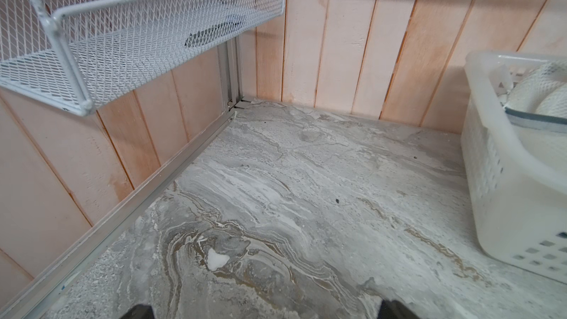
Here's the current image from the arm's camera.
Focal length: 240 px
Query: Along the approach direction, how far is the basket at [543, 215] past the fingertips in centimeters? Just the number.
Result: 6.9
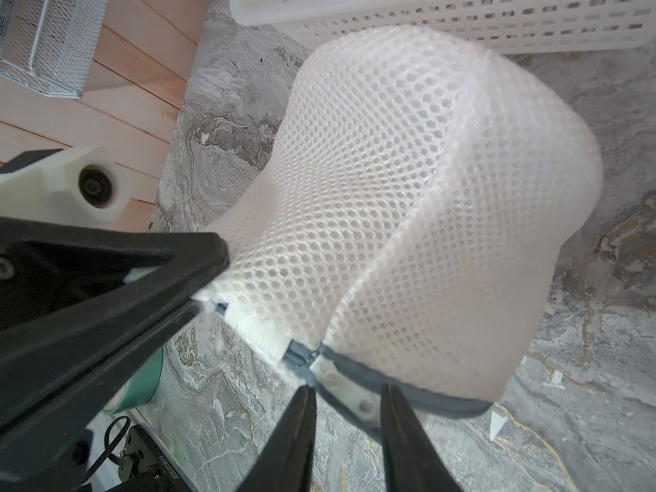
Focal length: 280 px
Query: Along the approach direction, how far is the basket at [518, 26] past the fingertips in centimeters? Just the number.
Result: 16.3
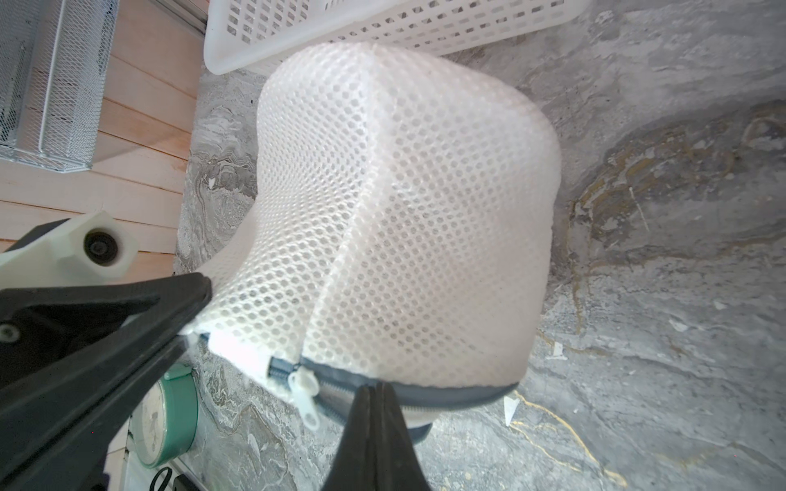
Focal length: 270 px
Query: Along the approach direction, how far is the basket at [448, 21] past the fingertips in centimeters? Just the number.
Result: 17.5
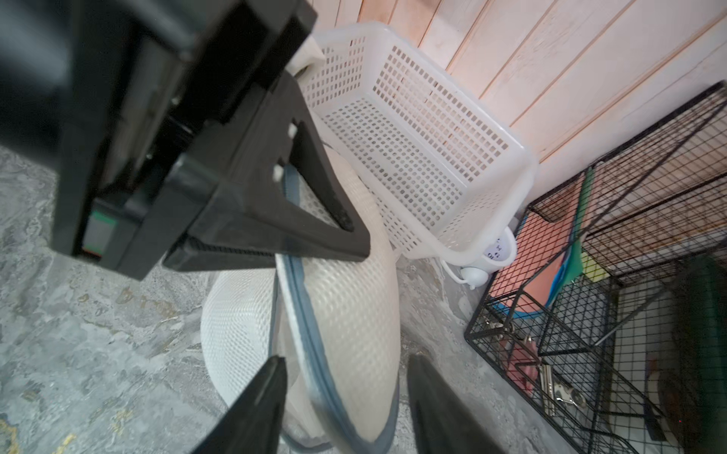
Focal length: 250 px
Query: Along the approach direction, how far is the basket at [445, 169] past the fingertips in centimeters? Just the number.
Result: 39.9
